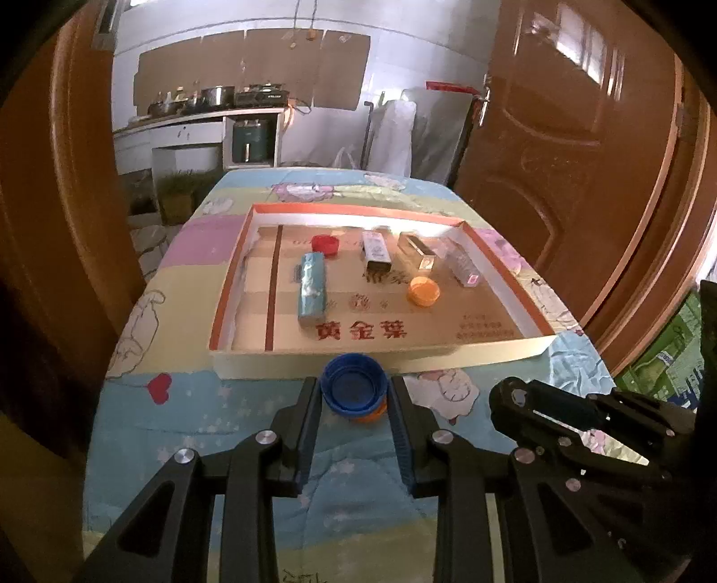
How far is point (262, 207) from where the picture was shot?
1.018 feet

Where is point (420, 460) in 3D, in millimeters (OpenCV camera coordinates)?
(19, 44, 72)

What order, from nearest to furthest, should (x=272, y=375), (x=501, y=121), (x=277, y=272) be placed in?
(x=272, y=375) < (x=277, y=272) < (x=501, y=121)

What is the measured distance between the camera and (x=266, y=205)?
31.0cm

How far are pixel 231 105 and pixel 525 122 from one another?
4.869 feet

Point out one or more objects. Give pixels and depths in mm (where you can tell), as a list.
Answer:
- teal case (312,292): 229 mm
- orange cap (424,290): 257 mm
- cardboard tray (381,357)
- red cap (325,245): 285 mm
- blue bottle cap (354,386): 123 mm
- pastel cartoon cloth (188,404): 154 mm

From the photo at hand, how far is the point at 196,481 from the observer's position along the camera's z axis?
5.7cm

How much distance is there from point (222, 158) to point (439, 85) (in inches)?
55.01

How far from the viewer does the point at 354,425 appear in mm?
168

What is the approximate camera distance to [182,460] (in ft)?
0.201

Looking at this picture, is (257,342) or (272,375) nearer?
(272,375)

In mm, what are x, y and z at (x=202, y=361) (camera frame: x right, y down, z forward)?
(-113, 35, 180)

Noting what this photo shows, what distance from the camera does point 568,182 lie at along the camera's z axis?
0.487 meters

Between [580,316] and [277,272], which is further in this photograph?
[580,316]

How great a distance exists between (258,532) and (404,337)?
198mm

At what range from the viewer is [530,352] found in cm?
22.3

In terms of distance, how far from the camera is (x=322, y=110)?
1.569 m

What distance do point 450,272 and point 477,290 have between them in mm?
39
